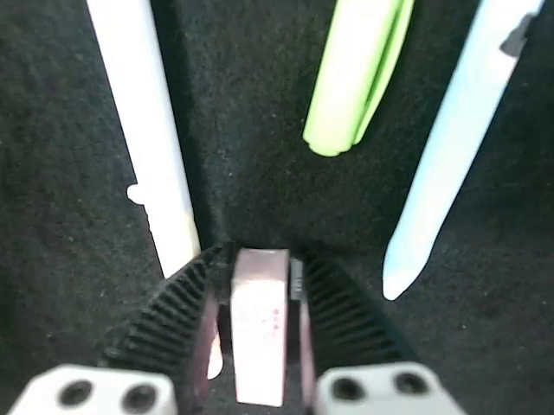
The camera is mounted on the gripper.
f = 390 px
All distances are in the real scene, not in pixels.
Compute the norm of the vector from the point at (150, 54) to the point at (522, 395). 18.7 cm
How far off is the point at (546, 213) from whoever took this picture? 11.4 cm
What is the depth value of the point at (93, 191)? 11.8 cm
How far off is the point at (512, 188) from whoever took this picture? 11.1 cm
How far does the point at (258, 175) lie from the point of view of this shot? 11.3 cm
